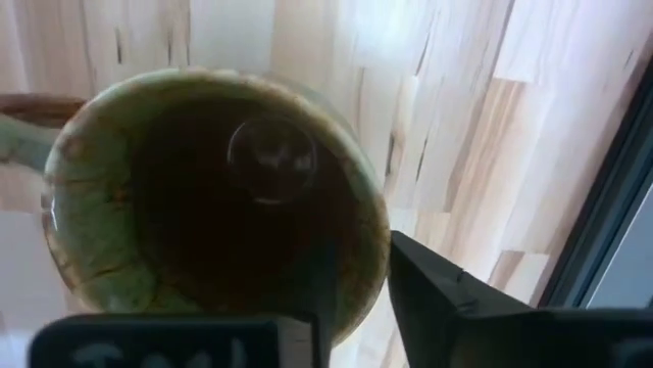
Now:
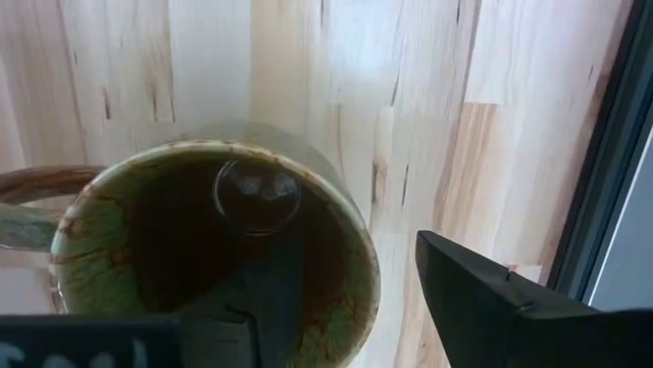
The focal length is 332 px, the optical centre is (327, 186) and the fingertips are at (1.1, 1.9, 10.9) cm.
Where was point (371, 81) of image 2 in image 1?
[398, 46]
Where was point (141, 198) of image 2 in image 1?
[148, 134]
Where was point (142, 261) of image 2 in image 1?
[143, 203]
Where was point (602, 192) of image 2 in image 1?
[623, 185]
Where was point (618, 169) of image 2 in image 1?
[642, 167]
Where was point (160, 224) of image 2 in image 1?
[171, 172]
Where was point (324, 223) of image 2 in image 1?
[336, 188]
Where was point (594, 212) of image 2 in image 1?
[612, 204]
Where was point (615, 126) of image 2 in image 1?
[647, 117]
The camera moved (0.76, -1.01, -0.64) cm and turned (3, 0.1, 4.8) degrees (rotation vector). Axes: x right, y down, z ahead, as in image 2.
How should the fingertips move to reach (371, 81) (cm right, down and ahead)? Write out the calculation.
Match in image 1: (398, 46)
Lens distortion: small
Corrected for the turn = (398, 46) rotated by (-3, -0.1, -4.8) degrees = (385, 61)
Parallax in y = 61 - 81 = -20 px
Pixels from centre = 61 - 186 = -125 px
Depth = (focal length × move down - pixels from centre × move ahead) / parallax = (332 × (-1.01) - (-125) × (-0.64)) / (-20) = (-335.32 - 80) / (-20) = -415.32 / (-20) = 20.8 cm
Right of the camera = (x - centre x) × depth / focal length = (371 - 327) × 20.8 / 332 = 2.8 cm
Down from the camera = (y - centre y) × depth / focal length = (81 - 186) × 20.8 / 332 = -6.6 cm
Offset = (right, down, depth) - fingertips = (2.8, -6.6, 20.8) - (1.1, 1.9, 10.9) = (1.7, -8.5, 9.9) cm
Between the fingers? no
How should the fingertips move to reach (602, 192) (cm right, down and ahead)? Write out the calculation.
Match in image 1: (623, 185)
Lens distortion: small
Corrected for the turn = (623, 185) rotated by (-3, -0.1, -4.8) degrees = (621, 178)
Parallax in x = 621 - 602 = 19 px
Pixels from centre = 621 - 327 = 294 px
Depth = (focal length × move right - pixels from centre × move ahead) / parallax = (332 × 0.76 - 294 × (-0.64)) / 19 = (252.32 - (-188.16)) / 19 = 440.48 / 19 = 23.2 cm
Right of the camera ≈ 19.5 cm
Down from the camera ≈ 0.4 cm
Offset = (right, down, depth) - fingertips = (19.5, 0.4, 23.2) - (1.1, 1.9, 10.9) = (18.4, -1.5, 12.3) cm
Between the fingers? no
